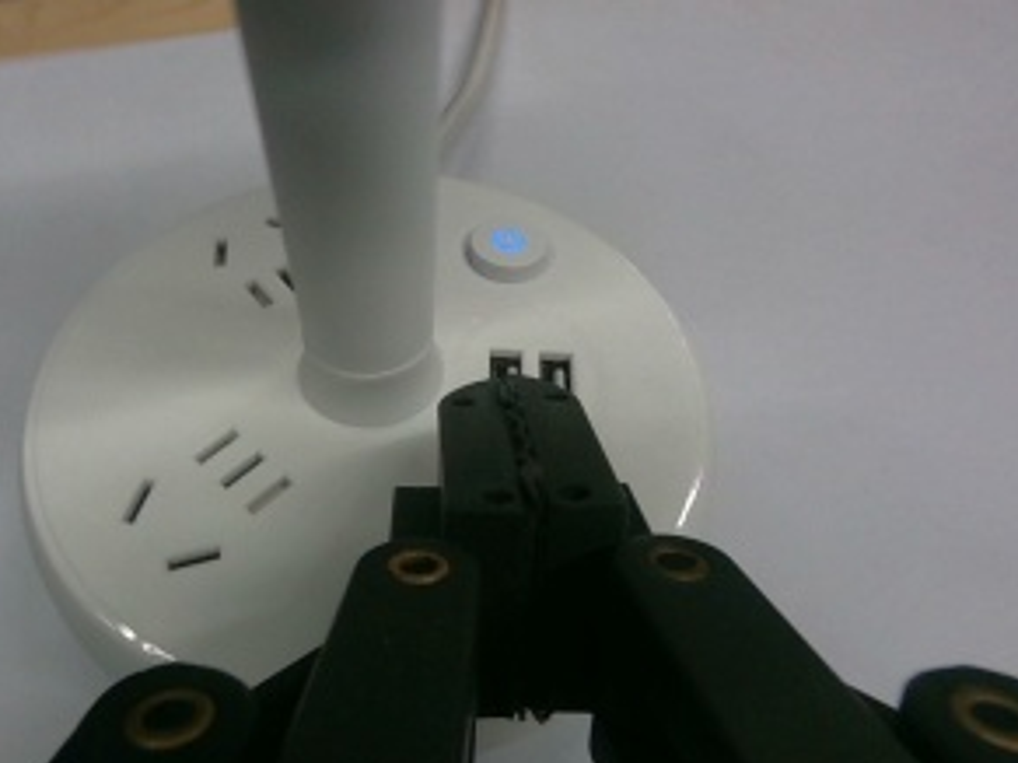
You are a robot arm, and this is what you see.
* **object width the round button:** 1.6 cm
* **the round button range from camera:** 14.7 cm
